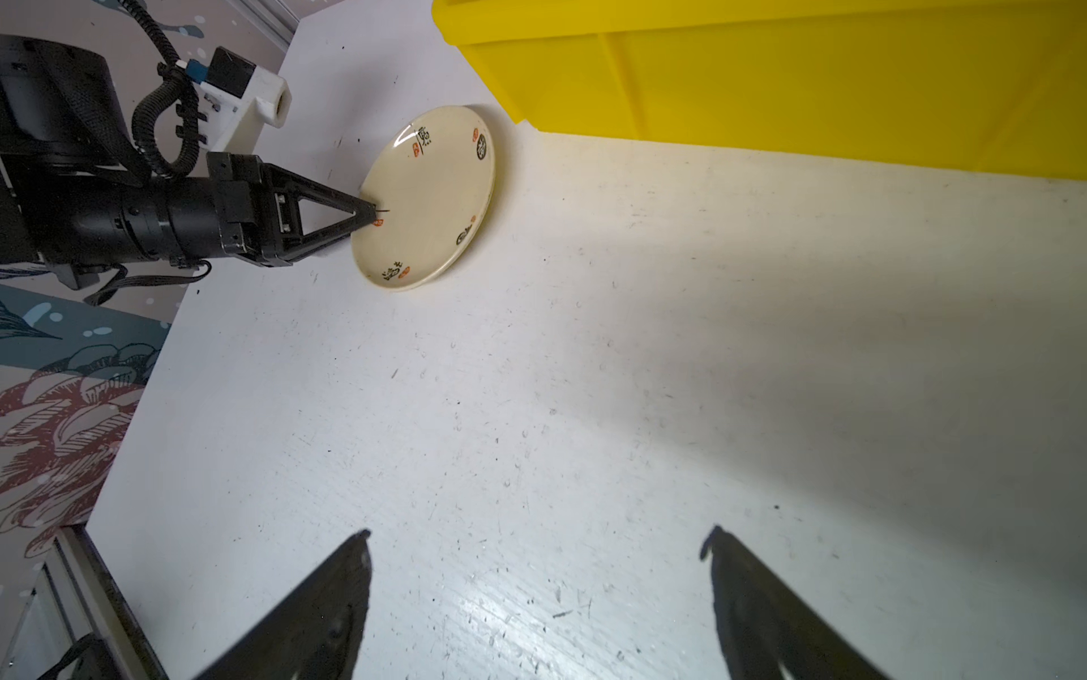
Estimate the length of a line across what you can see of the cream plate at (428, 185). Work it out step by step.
Physical size ≈ 15.1 cm
Edges: (372, 282), (477, 114)
Size in pixels = √((477 − 372)² + (282 − 114)²) = 198 px
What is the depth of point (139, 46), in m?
0.486
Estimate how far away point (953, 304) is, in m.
0.156
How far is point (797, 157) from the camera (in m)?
0.198
